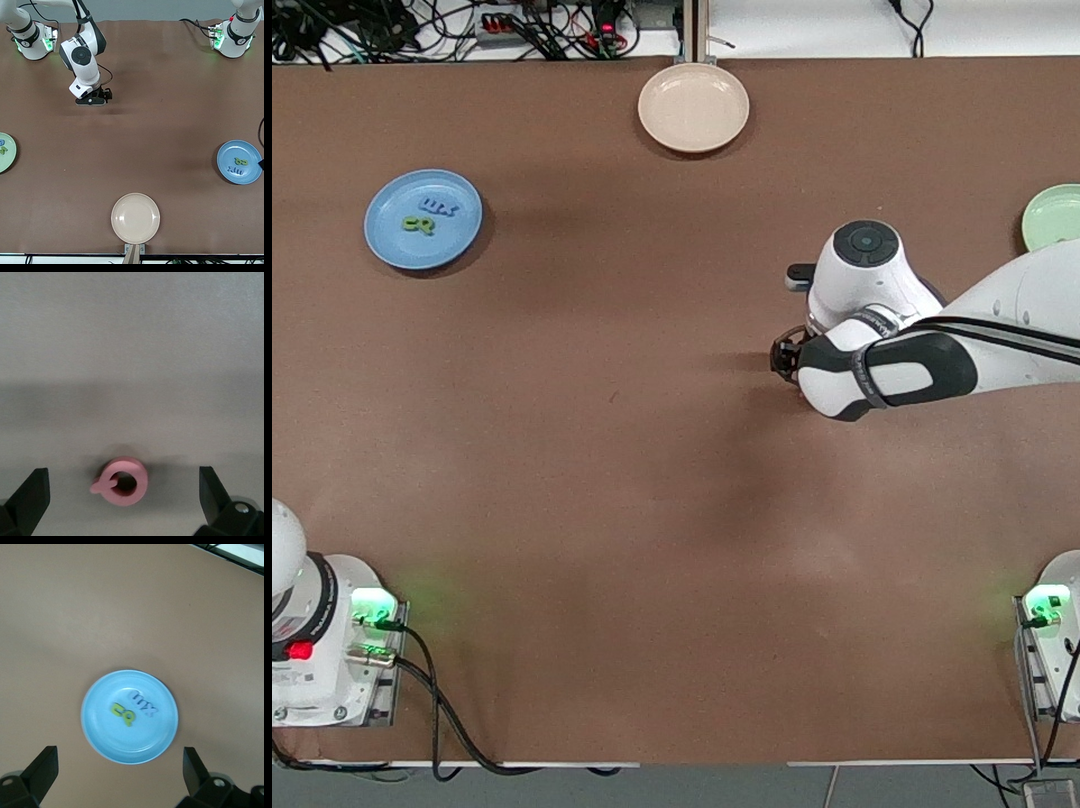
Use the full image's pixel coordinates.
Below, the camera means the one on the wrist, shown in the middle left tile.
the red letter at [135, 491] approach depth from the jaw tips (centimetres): 0.7
